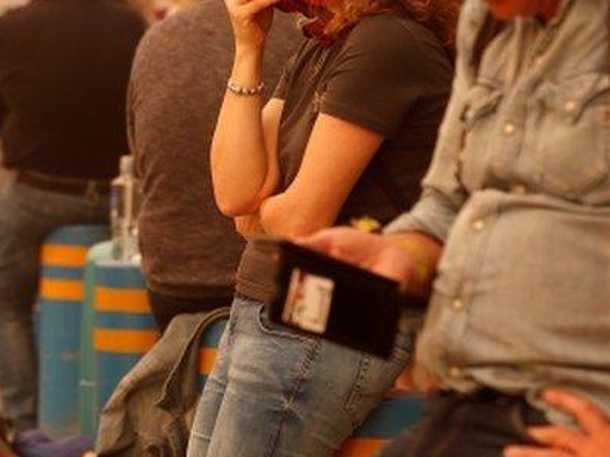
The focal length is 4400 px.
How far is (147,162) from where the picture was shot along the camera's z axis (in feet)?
30.9

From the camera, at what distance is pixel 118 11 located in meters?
15.7

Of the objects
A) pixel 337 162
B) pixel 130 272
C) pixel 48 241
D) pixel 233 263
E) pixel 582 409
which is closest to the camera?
pixel 582 409

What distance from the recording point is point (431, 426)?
18.2 ft

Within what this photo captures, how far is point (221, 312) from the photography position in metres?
8.88

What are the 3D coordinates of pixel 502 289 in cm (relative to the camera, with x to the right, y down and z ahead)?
(24, 7, 535)

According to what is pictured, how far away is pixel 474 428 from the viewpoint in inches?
214

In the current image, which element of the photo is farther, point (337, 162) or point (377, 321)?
point (337, 162)

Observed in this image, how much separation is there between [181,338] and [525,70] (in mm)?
3650

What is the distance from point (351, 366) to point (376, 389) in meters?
0.07

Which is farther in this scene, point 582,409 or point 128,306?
point 128,306

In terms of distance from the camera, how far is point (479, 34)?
581 cm

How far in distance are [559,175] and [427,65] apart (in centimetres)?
228

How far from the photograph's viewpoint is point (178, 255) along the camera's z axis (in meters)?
9.24

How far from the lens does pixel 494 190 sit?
550 centimetres

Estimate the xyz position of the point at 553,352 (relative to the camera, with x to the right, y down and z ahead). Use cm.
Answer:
(30, 15, 525)

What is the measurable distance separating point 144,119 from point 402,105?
202 centimetres

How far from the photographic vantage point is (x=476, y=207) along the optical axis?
18.2 feet

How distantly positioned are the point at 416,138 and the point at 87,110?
25.9ft

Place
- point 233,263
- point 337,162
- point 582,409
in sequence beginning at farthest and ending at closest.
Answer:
point 233,263, point 337,162, point 582,409

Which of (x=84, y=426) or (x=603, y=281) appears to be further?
(x=84, y=426)

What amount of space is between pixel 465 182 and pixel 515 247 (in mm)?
341

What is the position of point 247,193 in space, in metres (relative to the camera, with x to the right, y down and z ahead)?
(-0.10, -0.06, 7.97)
